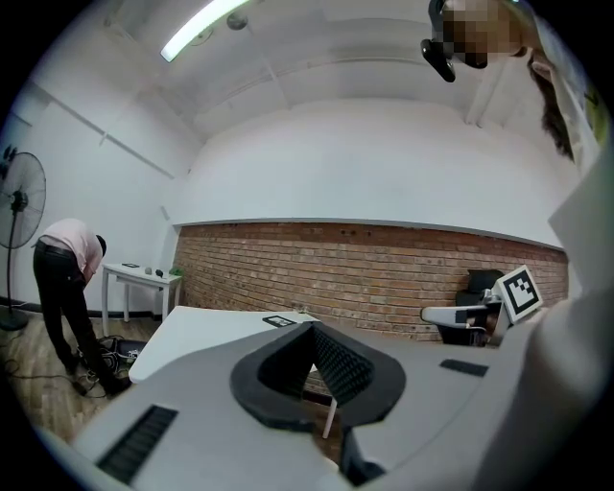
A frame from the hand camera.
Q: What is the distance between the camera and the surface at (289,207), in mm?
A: 1099 mm
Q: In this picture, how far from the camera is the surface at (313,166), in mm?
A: 1123 mm
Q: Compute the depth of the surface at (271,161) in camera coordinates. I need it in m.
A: 1.286 m
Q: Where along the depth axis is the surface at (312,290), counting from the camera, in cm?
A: 104.0 cm
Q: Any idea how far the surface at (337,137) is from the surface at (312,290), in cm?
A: 134.4 cm
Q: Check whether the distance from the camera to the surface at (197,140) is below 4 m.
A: Yes
